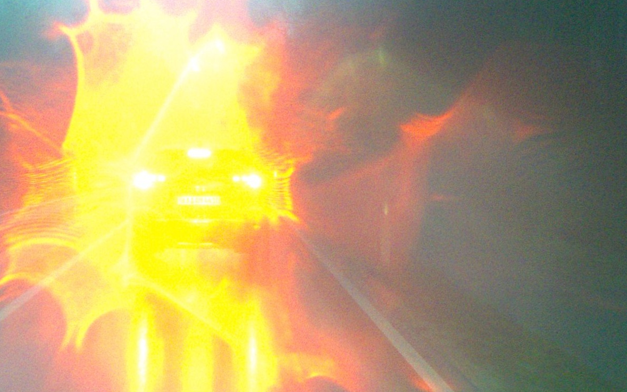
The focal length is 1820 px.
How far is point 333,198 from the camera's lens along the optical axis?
21288 millimetres

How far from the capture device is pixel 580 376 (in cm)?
1265

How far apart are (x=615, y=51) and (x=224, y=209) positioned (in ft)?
74.4

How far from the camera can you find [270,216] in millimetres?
21287

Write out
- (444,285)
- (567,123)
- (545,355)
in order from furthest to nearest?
1. (567,123)
2. (444,285)
3. (545,355)

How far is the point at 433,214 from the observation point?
24137 millimetres

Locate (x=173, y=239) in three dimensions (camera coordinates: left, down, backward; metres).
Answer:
(1.63, 0.51, -21.24)

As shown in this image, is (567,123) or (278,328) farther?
(567,123)

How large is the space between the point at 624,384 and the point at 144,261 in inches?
401

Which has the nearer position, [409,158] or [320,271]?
[320,271]

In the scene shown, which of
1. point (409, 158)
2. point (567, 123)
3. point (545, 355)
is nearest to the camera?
point (545, 355)

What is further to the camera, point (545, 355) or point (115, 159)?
point (115, 159)

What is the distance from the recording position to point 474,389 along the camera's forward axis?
11051mm

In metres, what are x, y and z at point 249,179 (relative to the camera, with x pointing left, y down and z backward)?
(0.75, -0.19, -21.27)

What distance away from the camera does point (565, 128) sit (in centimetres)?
4413

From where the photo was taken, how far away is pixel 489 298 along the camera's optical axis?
1835 cm

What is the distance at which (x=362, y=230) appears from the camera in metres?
24.2

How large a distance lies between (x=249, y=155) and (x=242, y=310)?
181 centimetres

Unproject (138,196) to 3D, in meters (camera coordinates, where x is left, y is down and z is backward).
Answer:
(2.04, 0.01, -21.19)

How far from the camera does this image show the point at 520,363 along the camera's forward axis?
43.8 feet

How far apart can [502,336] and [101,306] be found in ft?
22.8

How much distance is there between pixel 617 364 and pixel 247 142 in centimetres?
885

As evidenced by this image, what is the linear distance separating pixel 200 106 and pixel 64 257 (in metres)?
2.37
